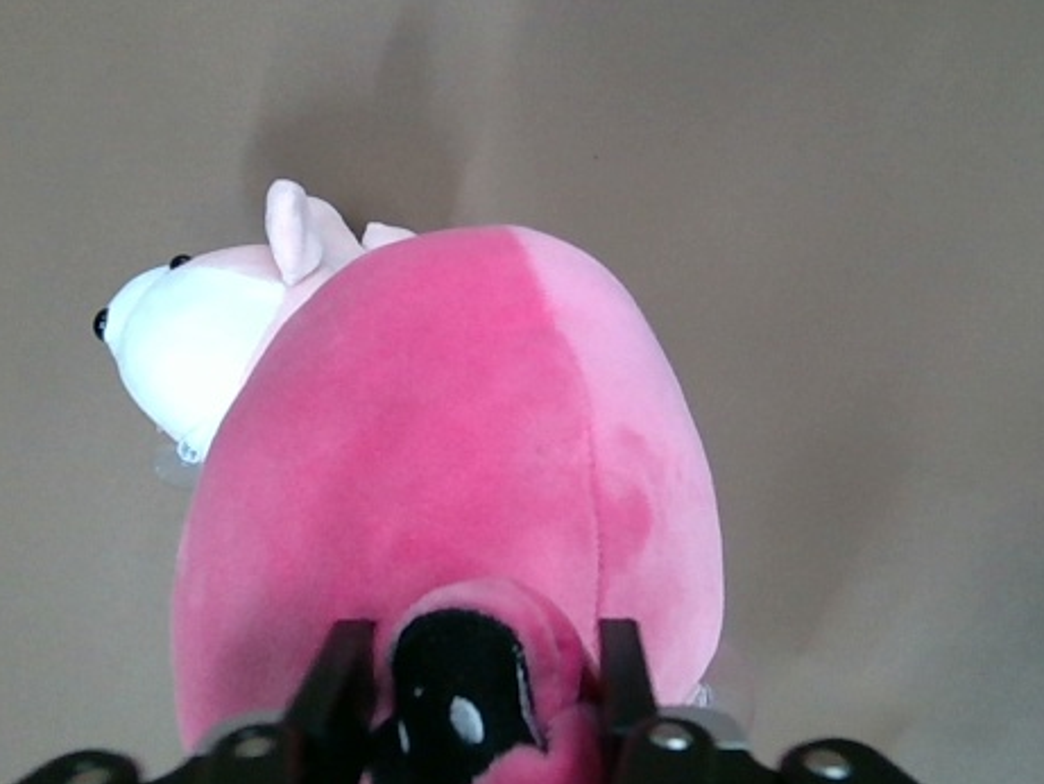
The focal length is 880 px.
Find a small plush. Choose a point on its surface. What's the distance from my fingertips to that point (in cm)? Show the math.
Where the fingertips would meet: pixel (484, 662), depth ≈ 16.4 cm
Small plush: pixel (454, 458), depth ≈ 17.4 cm
Forward = object depth − fingertip depth = 17.4 − 16.4 = 1.0 cm
Right of the fingertips ≈ -0.7 cm
Down from the fingertips ≈ -3.7 cm
Total distance = √(forward² + right² + down²) = √(1.0² + (-0.7)² + (-3.7)²) = 3.9 cm
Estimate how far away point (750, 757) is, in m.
0.119
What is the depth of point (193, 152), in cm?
49.9
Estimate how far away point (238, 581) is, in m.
0.176
